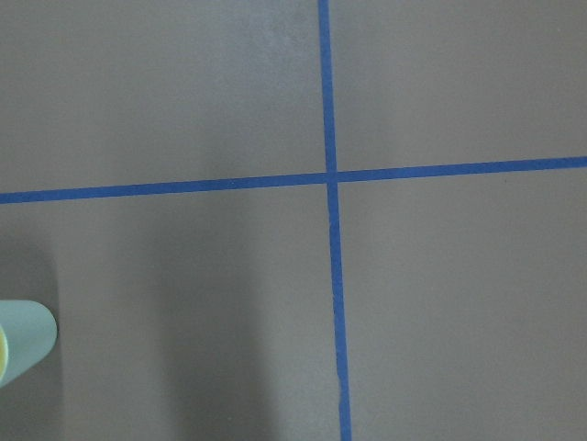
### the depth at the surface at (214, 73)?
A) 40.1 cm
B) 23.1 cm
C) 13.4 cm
A) 40.1 cm

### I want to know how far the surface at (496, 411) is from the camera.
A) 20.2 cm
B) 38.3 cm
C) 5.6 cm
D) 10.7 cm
B) 38.3 cm

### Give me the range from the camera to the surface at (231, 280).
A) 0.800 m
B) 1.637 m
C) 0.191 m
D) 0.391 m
D) 0.391 m

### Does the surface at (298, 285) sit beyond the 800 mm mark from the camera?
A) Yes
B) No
B) No

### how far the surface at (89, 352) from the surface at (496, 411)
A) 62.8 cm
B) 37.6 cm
B) 37.6 cm

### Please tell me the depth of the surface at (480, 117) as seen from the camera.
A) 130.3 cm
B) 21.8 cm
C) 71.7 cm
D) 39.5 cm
D) 39.5 cm

